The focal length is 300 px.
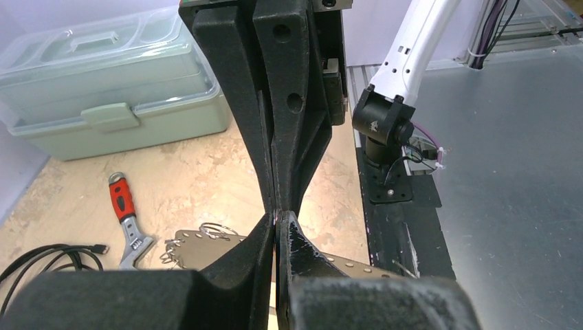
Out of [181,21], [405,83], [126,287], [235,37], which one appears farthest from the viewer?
[181,21]

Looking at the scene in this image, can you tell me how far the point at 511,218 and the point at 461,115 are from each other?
0.234 meters

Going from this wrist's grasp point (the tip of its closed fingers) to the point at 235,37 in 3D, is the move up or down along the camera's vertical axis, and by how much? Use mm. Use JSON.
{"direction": "up", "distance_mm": 80}

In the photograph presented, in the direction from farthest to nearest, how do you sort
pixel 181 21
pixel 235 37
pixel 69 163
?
1. pixel 69 163
2. pixel 181 21
3. pixel 235 37

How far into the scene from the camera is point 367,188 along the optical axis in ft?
1.700

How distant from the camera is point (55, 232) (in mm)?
553

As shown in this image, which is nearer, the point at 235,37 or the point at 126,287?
the point at 126,287

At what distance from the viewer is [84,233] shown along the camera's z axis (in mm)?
542

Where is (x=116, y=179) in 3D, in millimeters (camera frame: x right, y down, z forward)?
(-373, 24, 608)

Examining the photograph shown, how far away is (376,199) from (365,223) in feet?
0.150

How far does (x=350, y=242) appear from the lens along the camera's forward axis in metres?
0.466

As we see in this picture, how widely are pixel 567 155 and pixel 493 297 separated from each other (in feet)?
1.001

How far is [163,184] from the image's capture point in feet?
1.934

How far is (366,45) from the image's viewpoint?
698mm

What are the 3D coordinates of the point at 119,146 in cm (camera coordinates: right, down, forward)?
(-38.5, -4.7, 64.1)

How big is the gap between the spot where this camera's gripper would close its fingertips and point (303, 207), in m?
0.370

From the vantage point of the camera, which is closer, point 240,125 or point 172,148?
point 240,125

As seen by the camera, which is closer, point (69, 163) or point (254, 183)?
point (254, 183)

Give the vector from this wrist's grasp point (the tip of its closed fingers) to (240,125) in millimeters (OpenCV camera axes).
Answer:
(-21, -46, 4)

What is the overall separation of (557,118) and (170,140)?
78.1 centimetres

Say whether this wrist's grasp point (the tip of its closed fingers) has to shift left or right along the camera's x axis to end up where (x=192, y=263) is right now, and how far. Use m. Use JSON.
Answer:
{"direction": "left", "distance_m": 0.159}

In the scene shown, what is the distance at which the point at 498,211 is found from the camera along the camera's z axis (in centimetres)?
45.8

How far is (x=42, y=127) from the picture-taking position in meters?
0.574

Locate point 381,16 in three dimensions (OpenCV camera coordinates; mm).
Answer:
(187, -331, 644)

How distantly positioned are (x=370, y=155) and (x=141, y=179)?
1.517 feet

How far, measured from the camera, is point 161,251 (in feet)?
1.633
